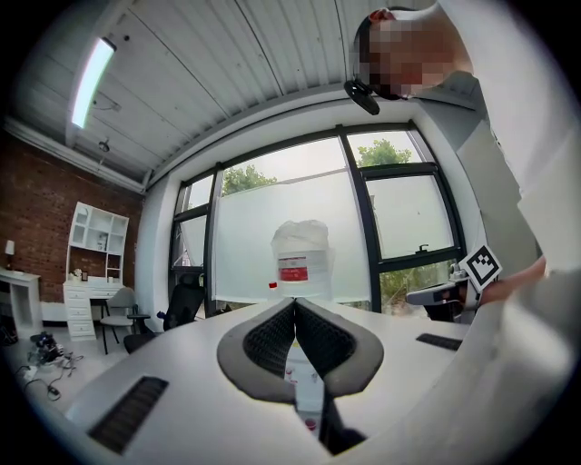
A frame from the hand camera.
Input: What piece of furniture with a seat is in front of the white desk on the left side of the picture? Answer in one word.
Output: Chair
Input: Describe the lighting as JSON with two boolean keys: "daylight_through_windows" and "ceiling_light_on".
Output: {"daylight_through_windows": true, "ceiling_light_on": true}
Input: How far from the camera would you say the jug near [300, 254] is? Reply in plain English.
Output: Along the camera's viewing axis, the jug near [300, 254] is 55.8 centimetres out.
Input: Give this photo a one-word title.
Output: Gripper
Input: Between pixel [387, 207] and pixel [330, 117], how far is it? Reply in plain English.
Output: The actual distance between pixel [330, 117] and pixel [387, 207] is close to 112.6 centimetres.
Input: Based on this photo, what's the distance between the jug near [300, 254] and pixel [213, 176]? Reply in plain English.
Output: Pixel [213, 176] lies at a distance from the jug near [300, 254] of about 185.2 centimetres.
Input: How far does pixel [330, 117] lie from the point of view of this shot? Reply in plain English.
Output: Pixel [330, 117] lies at roughly 121.0 centimetres from the camera.
